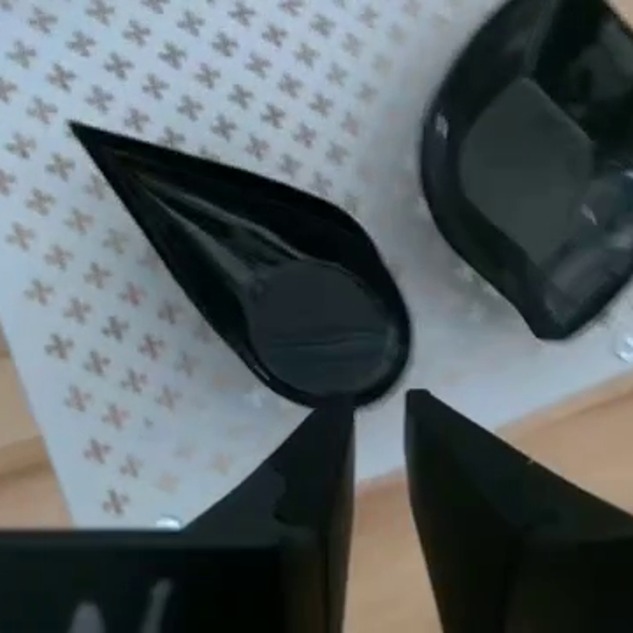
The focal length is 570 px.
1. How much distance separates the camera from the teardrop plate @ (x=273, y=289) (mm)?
About 156mm
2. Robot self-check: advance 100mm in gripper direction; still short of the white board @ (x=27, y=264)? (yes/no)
No
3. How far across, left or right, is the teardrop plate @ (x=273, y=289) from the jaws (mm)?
26mm left
